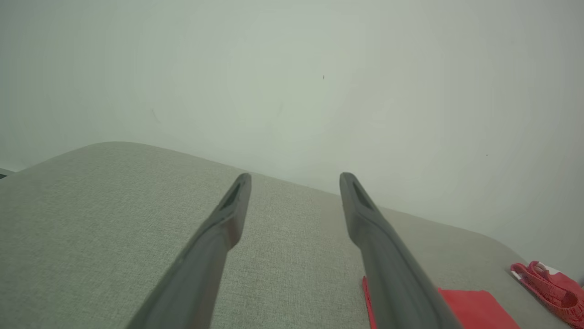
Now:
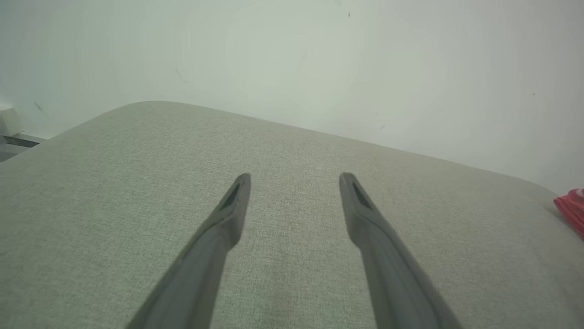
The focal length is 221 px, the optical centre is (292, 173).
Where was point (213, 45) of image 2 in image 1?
[192, 92]
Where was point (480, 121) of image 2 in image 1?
[438, 178]
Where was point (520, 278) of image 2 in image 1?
out of view
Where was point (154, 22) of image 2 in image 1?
[135, 66]
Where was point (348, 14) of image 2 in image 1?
[321, 78]
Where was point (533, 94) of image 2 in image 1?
[483, 156]
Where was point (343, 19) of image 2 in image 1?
[316, 82]
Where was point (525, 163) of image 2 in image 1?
[481, 217]
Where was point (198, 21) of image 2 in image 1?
[179, 70]
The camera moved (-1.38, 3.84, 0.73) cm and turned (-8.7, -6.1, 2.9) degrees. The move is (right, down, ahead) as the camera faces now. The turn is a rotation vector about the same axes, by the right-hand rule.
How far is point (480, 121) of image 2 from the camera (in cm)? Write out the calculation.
In image 1: (438, 178)
Lens distortion: too large to triangulate
Depth by eye ≈ 60.9 cm
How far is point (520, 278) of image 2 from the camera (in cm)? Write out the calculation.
In image 1: out of view, so can't triangulate
Depth by eye ≈ 23.0 cm
